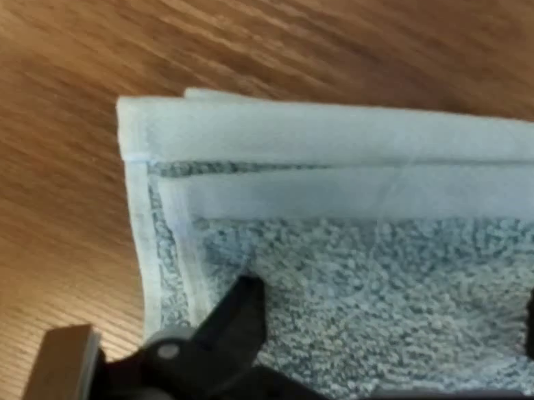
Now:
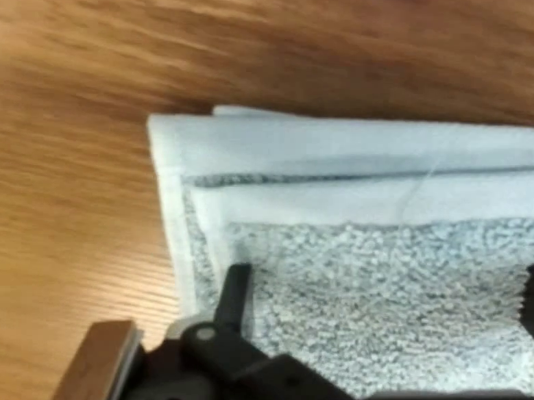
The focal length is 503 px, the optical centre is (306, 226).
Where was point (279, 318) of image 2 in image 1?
hidden
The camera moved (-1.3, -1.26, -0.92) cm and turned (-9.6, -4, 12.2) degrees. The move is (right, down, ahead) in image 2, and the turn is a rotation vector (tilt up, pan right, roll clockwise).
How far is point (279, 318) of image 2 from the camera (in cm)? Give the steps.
Same point in image 1: hidden, so can't triangulate
Depth by eye ≈ 16.4 cm
